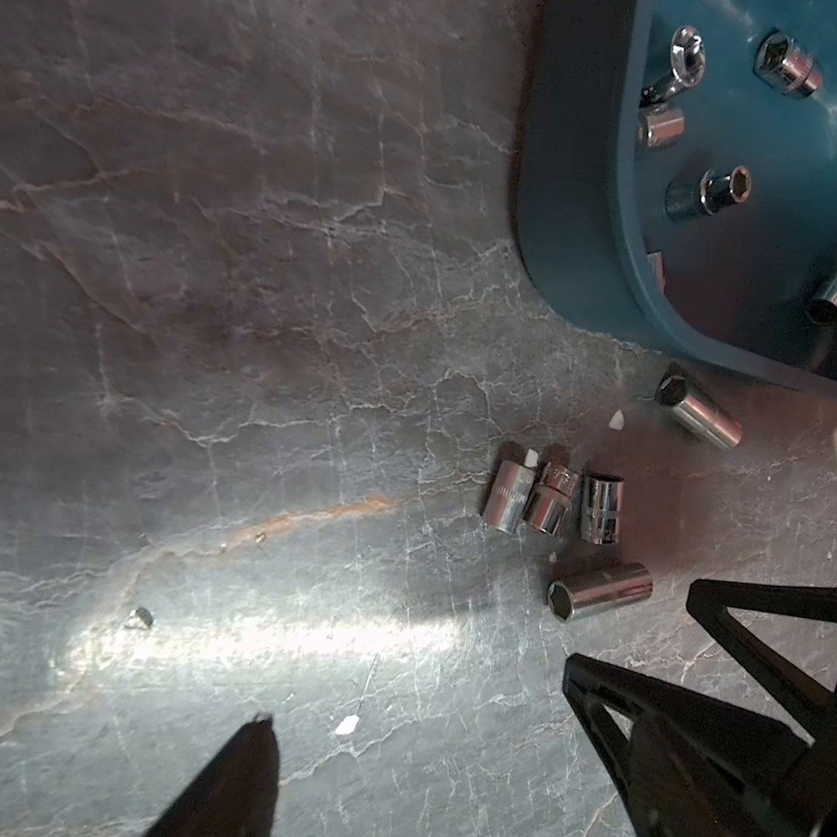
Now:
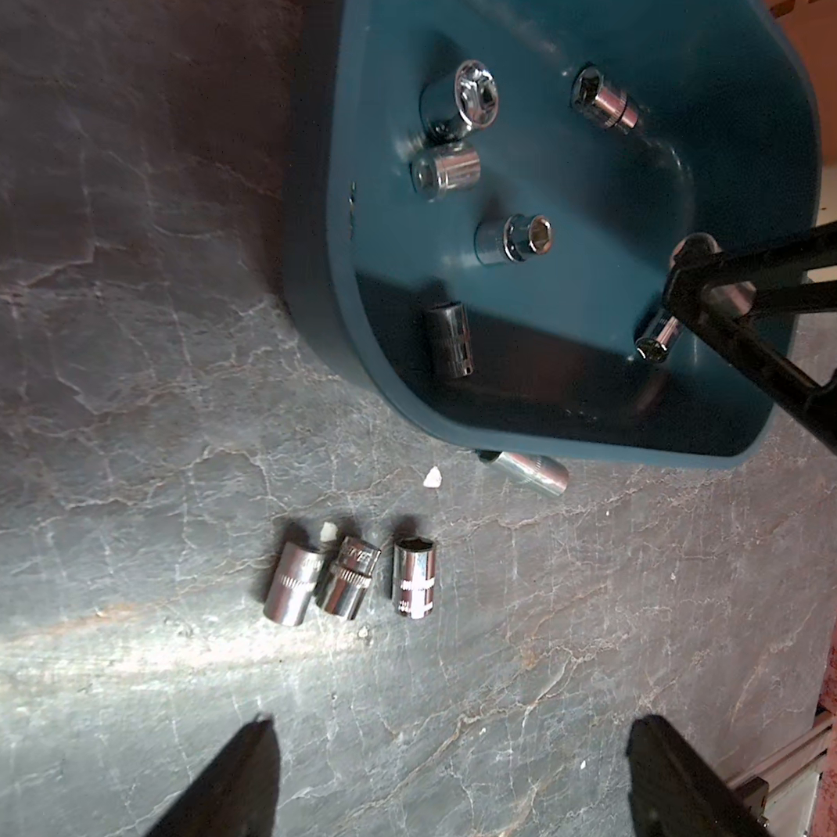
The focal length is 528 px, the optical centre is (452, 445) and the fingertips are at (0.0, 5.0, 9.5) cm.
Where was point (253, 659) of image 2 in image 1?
[469, 564]
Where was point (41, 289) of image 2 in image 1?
[347, 225]
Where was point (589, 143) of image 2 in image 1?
[768, 109]
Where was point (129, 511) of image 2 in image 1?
[390, 417]
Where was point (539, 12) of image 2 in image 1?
out of view
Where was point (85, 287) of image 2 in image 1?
[375, 225]
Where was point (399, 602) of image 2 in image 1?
[586, 531]
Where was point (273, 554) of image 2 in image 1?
[489, 472]
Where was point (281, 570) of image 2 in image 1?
[498, 482]
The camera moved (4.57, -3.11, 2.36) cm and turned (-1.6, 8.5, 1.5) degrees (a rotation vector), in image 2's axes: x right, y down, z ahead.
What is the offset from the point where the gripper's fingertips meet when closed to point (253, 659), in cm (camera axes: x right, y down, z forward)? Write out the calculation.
Match in image 1: (469, 564)
Lens distortion: small
Corrected for the turn = (469, 564) rotated by (1.6, -8.5, -1.5) degrees = (393, 550)
Parallax in x = 393 - 253 = 140 px
Pixels from centre = 393 - 452 = -59 px
Depth = (focal length * move right - pixels from centre * move ahead) / parallax = (528 * 4.57 - (-59) * 2.36) / 140 = (2412.96 - (-139.24)) / 140 = 2552.2 / 140 = 18.2 cm
Right of the camera: about -6.8 cm
Down from the camera: about 6.9 cm
From the fingertips = (right, down, depth) - fingertips = (-6.8, 6.9, 18.2) - (0.0, 5.0, 9.5) = (-6.8, 1.9, 8.7) cm
Between the fingers? no
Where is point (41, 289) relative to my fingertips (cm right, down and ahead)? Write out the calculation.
Match in image 1: (347, 225)
Lens distortion: small
Corrected for the turn = (347, 225) rotated by (1.6, -8.5, -1.5) degrees = (254, 202)
Parallax in x = 254 - 41 = 213 px
Pixels from centre = 254 - 452 = -198 px
Depth = (focal length * move right - pixels from centre * move ahead) / parallax = (528 * 4.57 - (-198) * 2.36) / 213 = (2412.96 - (-467.28)) / 213 = 2880.24 / 213 = 13.5 cm
Right of the camera: about -10.5 cm
Down from the camera: about -3.7 cm
From the fingertips = (right, down, depth) - fingertips = (-10.5, -3.7, 13.5) - (0.0, 5.0, 9.5) = (-10.5, -8.7, 4.0) cm
Between the fingers? no
